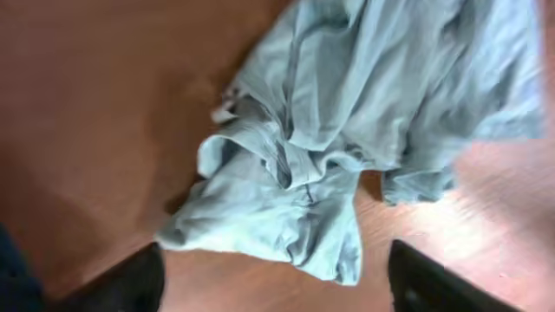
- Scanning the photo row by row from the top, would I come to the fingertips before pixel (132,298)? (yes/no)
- yes
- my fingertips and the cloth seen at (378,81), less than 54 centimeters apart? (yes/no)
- yes
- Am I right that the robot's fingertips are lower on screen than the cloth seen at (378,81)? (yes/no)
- yes
